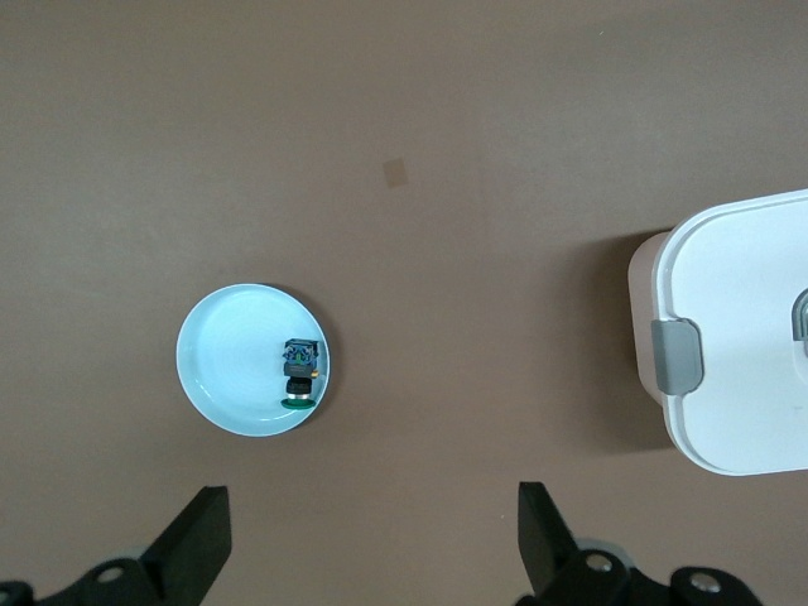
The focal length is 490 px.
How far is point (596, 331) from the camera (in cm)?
56.6
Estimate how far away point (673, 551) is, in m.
0.60
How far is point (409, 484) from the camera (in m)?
0.60
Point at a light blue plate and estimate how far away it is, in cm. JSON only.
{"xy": [234, 335], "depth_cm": 58.9}
